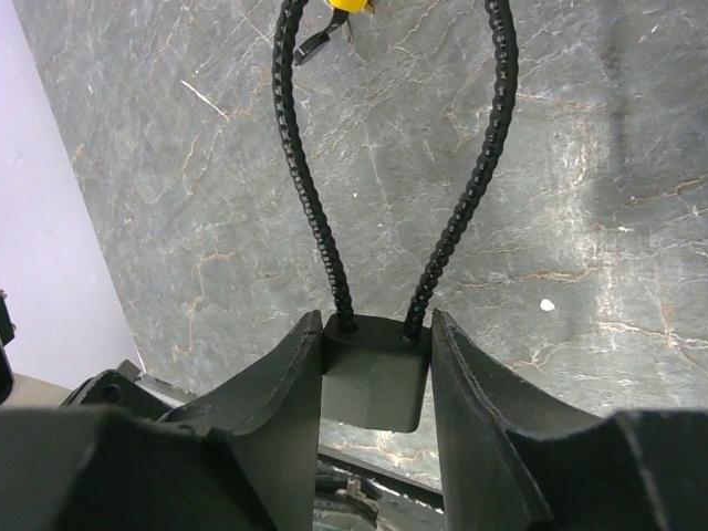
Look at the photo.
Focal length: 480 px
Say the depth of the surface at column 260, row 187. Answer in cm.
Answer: ~37 centimetres
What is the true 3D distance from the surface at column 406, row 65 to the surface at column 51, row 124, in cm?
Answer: ~65 centimetres
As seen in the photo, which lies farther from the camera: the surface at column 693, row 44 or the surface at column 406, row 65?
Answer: The surface at column 406, row 65
